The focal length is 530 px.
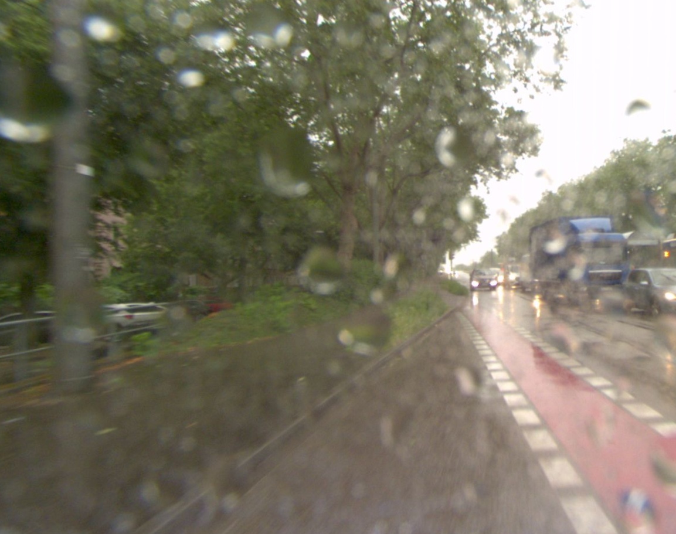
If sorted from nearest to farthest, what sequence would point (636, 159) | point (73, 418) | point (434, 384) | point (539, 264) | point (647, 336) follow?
point (73, 418) < point (434, 384) < point (647, 336) < point (539, 264) < point (636, 159)

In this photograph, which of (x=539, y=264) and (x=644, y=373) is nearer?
(x=644, y=373)

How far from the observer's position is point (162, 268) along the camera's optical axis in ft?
109

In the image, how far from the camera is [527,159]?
26.8 meters

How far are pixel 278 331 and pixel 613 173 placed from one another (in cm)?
7097

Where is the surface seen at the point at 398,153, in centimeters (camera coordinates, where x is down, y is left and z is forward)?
(-925, -535, 4373)

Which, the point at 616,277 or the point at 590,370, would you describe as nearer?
the point at 590,370

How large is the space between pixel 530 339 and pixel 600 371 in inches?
166

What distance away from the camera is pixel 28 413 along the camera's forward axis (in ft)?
24.1

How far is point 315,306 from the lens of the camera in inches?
683

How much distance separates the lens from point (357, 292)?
2133cm

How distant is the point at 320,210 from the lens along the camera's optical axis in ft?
149

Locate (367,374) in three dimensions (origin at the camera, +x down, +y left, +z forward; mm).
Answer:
(1695, -555, 8583)

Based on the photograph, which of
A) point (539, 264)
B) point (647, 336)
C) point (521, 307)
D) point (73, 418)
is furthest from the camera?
point (539, 264)

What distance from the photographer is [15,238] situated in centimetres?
2100

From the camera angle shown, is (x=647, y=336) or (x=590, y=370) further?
(x=647, y=336)

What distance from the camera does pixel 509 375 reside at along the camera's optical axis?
7.89 m

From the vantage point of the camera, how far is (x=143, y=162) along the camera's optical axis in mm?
23997

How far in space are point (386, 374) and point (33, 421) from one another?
4.47 m

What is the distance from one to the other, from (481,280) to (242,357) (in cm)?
3018

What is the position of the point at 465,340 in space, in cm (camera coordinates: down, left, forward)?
(176, -314, 1247)

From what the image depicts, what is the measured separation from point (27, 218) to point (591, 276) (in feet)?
62.0

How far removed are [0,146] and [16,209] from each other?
3.73m
